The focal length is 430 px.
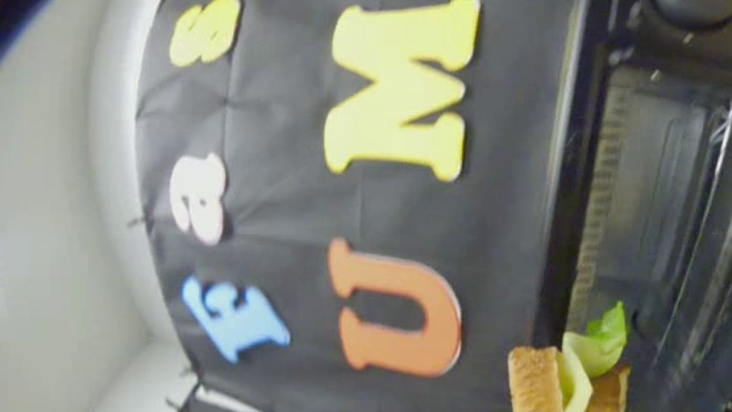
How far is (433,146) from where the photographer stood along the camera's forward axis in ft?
2.339

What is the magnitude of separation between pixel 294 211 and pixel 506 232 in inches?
18.62

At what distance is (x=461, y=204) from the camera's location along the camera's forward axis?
702 millimetres

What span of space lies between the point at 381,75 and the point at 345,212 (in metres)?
0.300

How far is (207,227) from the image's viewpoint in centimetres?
114.1

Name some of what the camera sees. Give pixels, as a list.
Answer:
- open toaster oven [714,248]

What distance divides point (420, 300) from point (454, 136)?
0.353m

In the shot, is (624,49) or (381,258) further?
(381,258)

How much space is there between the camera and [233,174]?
40.79 inches

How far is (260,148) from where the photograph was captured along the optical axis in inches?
38.08

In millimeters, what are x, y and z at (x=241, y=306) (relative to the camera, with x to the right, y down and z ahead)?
(-360, 277, 1138)

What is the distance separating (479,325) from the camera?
2.414 ft

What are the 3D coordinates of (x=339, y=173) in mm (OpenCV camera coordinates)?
(-56, -73, 848)

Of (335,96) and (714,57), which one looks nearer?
(714,57)

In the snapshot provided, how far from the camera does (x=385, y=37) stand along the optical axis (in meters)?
0.737

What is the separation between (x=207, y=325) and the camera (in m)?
1.275

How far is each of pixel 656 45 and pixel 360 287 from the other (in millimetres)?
800

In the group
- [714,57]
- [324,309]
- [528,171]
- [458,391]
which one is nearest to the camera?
[714,57]
